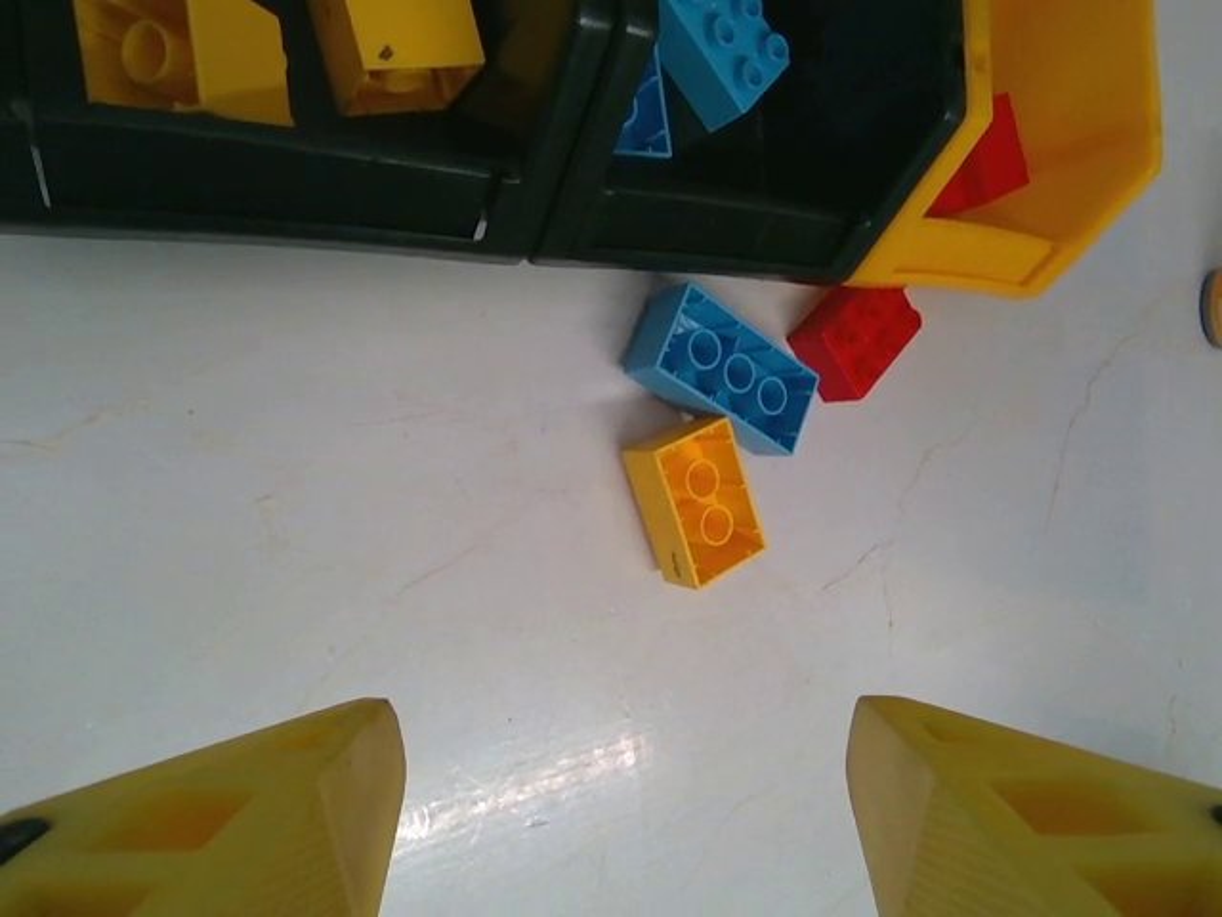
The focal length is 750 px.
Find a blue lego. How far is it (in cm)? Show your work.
Position in the image: (694, 352)
Opposite edges: (641, 319), (805, 417)
Span in pixels = sqrt((805 - 641)^2 + (417 - 319)^2) = 191 px
Actual span: about 6.8 cm
Distance = focal length * actual span / span in pixels = 750 * 6.8 / 191 = 26.7 cm
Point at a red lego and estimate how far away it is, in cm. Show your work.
Position in the image: (854, 333)
Opposite edges: (816, 304), (887, 365)
Span in pixels = sqrt((887 - 816)^2 + (365 - 304)^2) = 94 px
Actual span: about 3.6 cm
Distance = focal length * actual span / span in pixels = 750 * 3.6 / 94 = 28.7 cm
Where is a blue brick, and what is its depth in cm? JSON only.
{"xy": [646, 128], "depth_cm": 22.5}
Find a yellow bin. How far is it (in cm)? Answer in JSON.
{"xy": [1075, 62], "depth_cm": 29.7}
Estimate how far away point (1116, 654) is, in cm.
41.7
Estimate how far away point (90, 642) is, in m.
0.176
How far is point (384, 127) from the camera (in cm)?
20.4
